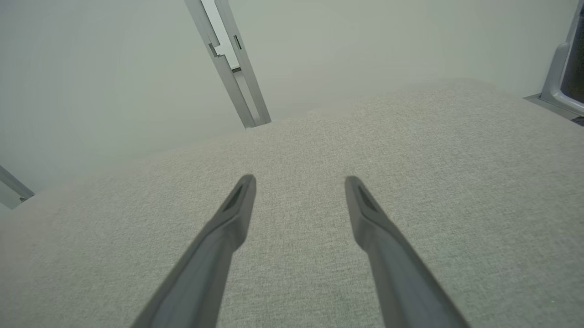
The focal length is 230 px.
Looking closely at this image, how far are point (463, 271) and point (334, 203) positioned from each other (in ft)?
0.358

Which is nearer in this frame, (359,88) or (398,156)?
(398,156)

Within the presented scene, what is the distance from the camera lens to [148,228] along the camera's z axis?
263 millimetres

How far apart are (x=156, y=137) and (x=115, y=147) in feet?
0.510

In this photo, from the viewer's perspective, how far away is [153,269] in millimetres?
216

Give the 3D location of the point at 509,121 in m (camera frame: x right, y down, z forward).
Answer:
(0.257, -0.049, 0.256)

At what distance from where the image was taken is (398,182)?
22.2 centimetres

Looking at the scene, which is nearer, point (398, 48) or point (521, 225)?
point (521, 225)

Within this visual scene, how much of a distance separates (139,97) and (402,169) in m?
0.754

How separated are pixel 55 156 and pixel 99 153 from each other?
16.9 cm

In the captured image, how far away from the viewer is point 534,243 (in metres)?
0.150

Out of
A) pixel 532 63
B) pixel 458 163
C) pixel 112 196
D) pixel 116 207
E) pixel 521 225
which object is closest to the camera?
pixel 521 225

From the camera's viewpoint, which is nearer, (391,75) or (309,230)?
(309,230)

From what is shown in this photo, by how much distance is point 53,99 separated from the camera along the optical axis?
660mm

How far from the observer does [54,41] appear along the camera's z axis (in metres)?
0.574

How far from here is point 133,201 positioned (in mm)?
320

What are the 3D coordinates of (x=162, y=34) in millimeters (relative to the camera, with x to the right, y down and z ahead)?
(-344, -343, 585)

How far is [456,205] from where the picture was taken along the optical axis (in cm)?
18.8

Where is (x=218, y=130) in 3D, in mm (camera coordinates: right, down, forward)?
(-245, -108, 753)

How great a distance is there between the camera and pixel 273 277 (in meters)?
0.181

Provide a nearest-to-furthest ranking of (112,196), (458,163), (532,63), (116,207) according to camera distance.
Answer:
(458,163)
(116,207)
(112,196)
(532,63)

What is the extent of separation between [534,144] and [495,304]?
0.184 metres

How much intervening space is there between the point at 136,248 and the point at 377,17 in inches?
28.03
